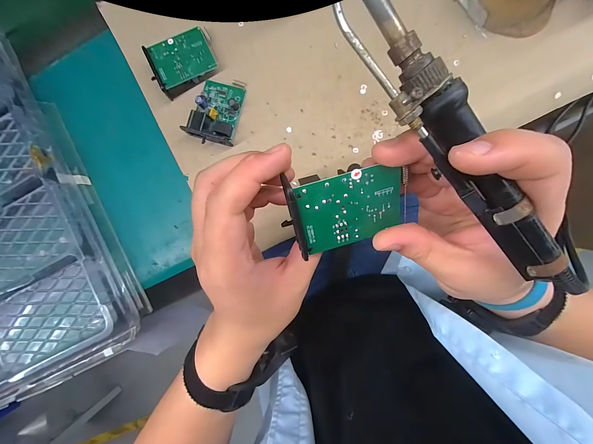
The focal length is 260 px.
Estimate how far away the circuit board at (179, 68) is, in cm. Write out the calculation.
Opposite edges: (151, 79), (215, 56)
Real size ≈ 7.4 cm
Size in the image = √((215 - 151)² + (79 - 56)²) = 68 px
Distance = focal length × real size / size in the image = 260 × 7.4 / 68 = 28.3 cm
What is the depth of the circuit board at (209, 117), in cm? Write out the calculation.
Opposite edges: (218, 81), (202, 143)
Real size ≈ 7.0 cm
Size in the image = √((218 - 202)² + (143 - 81)²) = 64 px
Distance = focal length × real size / size in the image = 260 × 7.0 / 64 = 28.4 cm
